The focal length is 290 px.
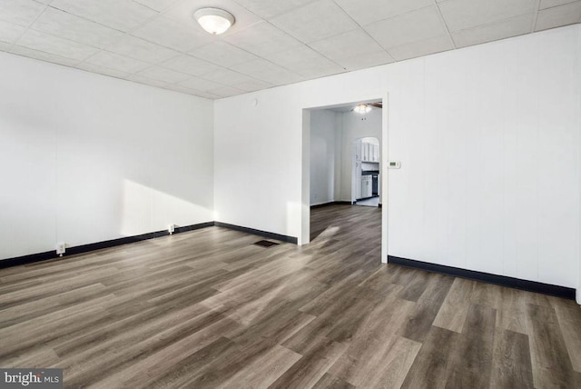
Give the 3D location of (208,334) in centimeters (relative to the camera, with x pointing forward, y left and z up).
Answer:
(234, 67, -114)

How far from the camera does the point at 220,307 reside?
2.78 meters

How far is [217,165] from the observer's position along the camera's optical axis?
6.45 m

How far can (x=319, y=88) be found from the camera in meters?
4.69

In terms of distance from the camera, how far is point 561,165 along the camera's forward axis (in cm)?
299

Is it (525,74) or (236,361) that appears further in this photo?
(525,74)

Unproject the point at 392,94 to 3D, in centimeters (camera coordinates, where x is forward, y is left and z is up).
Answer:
(398, -142, 140)

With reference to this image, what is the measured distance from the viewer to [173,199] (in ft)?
18.9

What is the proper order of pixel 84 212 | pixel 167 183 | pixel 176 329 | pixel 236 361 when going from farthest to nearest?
pixel 167 183 → pixel 84 212 → pixel 176 329 → pixel 236 361

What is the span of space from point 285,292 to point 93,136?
3983 mm

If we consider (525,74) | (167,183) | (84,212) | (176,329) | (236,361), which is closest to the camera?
(236,361)

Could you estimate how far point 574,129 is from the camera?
2910 mm

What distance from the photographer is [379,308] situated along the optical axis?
9.09 feet

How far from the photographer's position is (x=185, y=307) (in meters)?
2.79

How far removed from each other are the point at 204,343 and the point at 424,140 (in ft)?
11.3

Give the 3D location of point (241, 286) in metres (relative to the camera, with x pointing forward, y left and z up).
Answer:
(3.27, 0.57, -1.06)

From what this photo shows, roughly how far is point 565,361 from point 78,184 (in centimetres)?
594

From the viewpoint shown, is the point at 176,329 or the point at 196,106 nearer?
the point at 176,329

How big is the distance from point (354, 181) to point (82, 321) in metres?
9.20

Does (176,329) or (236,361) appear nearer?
(236,361)

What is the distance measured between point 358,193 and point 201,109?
688 cm

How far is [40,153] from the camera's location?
406cm

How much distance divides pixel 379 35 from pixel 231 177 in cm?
403
